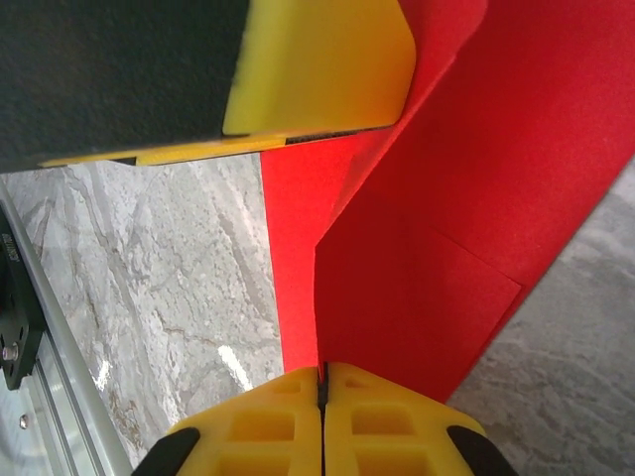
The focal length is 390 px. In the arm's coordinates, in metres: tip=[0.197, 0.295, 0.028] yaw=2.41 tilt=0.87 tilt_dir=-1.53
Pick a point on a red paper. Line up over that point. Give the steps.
Red paper: at (457, 203)
Spot straight below the gripper: (360, 373)
Gap right in the image: about 0.032 m
Gap up in the image: about 0.041 m
Image right, in the arm's axes = (cos(yaw), sin(yaw)) = (cos(2.41), sin(2.41)) = (-0.744, 0.668)
Image up, in the arm's axes = (-sin(yaw), cos(yaw)) = (-0.668, -0.744)
Move = gap right * image right + gap up * image up = 0.032 * (-0.744, 0.668) + 0.041 * (-0.668, -0.744) = (-0.051, -0.009) m
Goal = tip + move = (0.197, 0.295) + (-0.051, -0.009) = (0.146, 0.286) m
Distance to move = sqrt((-0.051)^2 + (-0.009)^2) = 0.052 m
Lined up already (within 0.02 m)? 0.052 >= 0.02, so no
